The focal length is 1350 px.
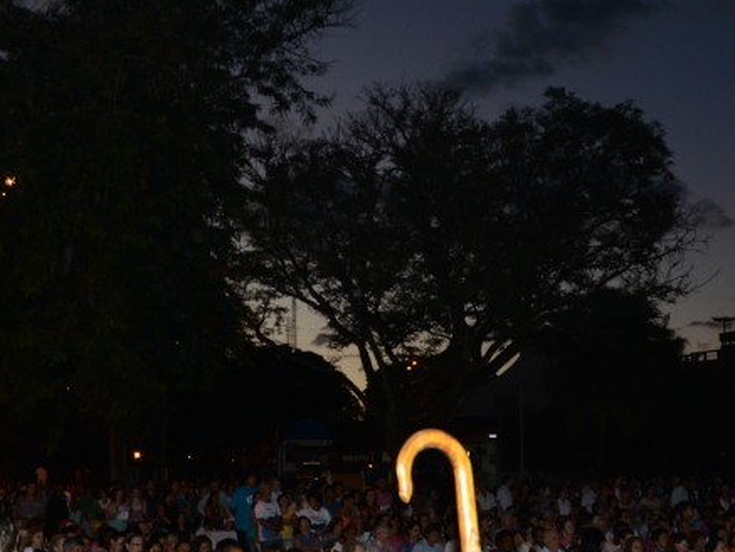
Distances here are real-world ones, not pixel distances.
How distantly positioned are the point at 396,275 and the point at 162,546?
17.1m

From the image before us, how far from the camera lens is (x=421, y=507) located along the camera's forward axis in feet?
71.8

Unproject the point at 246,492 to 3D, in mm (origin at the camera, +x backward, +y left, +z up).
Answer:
(-20872, 1884, -3356)

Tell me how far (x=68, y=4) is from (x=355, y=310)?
33.0ft

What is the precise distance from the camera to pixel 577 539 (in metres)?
17.4

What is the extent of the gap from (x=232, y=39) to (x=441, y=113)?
5.46 metres

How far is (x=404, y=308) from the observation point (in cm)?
2976

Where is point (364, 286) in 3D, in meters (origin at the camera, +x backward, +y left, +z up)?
(-29.74, 0.09, -0.24)

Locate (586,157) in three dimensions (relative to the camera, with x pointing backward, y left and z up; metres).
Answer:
(-29.75, -4.70, 2.57)

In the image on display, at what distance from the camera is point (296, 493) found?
72.1 ft

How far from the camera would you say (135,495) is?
2116cm

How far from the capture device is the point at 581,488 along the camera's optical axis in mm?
26432

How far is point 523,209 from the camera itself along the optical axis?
29.4 metres

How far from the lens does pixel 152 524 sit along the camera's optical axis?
17.1m

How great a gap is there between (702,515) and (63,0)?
44.2 ft

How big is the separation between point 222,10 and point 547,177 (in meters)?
8.25

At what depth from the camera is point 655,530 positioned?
15.4 meters

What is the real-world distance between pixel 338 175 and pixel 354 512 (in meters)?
12.0
